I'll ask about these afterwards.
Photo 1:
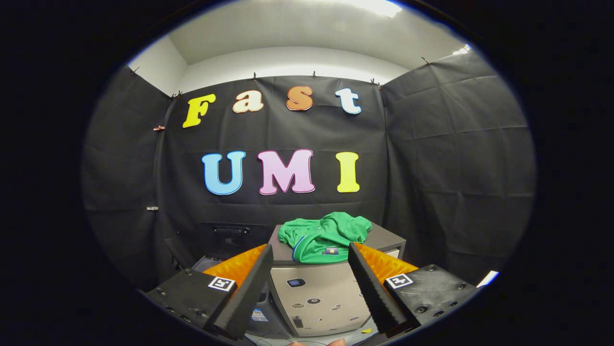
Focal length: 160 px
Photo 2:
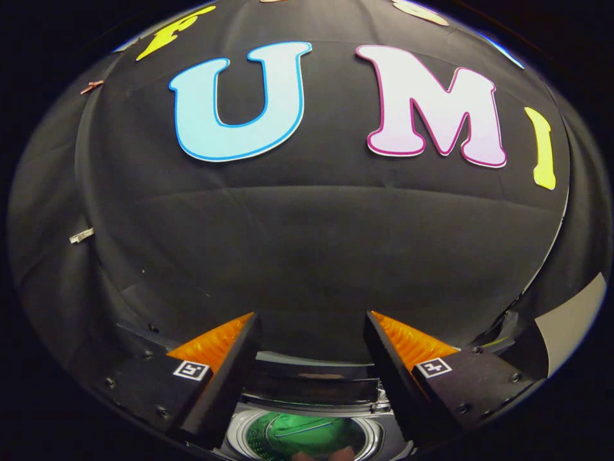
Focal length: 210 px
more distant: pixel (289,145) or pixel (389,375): Pixel (289,145).
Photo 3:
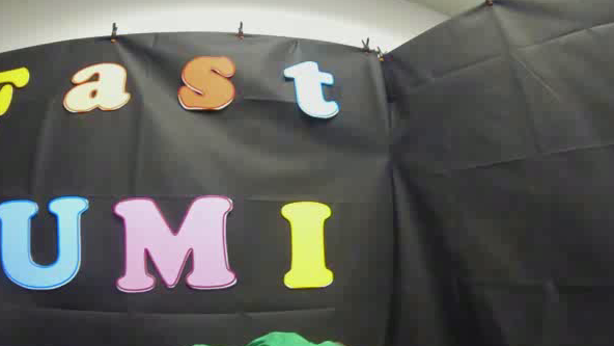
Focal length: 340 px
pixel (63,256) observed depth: 78 cm.
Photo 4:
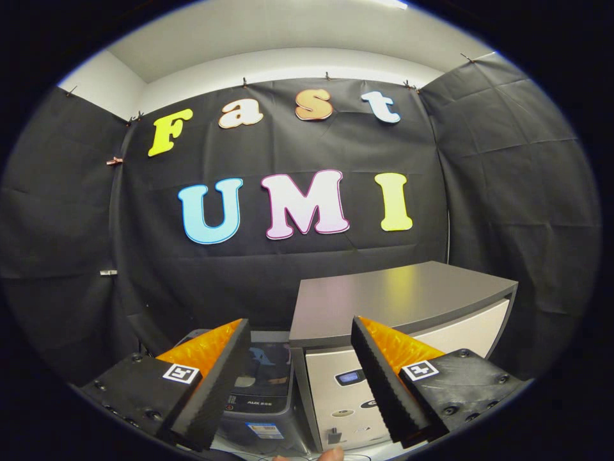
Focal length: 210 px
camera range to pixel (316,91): 95 cm.
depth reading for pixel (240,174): 90 cm.
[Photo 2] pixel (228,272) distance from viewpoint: 52 cm.
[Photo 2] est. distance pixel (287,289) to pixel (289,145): 39 cm.
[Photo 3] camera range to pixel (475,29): 101 cm.
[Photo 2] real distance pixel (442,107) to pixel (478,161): 16 cm.
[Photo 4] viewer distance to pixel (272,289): 86 cm.
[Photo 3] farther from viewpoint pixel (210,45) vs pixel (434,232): Pixel (210,45).
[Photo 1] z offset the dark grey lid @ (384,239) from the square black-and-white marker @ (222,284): 31 cm.
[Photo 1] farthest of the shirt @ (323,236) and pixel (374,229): Pixel (374,229).
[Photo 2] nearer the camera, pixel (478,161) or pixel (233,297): Pixel (478,161).
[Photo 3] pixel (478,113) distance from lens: 97 cm.
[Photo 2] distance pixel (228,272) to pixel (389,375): 51 cm.
